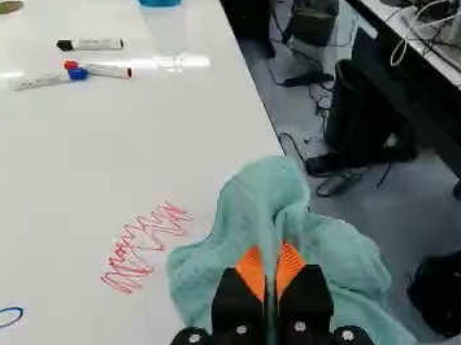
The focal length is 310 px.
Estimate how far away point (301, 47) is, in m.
1.91
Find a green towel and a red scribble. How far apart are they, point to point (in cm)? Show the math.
Green towel: at (262, 212), depth ≈ 20.6 cm
Red scribble: at (139, 237), depth ≈ 35.0 cm
Difference across the image ≈ 14.5 cm
Depth difference = 35.0 - 20.6 = 14.4 cm
Distance = √(difference across the image² + depth difference²) = √(14.5² + 14.4²) = 20.4 cm
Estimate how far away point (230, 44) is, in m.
0.65
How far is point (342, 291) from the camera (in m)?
0.19
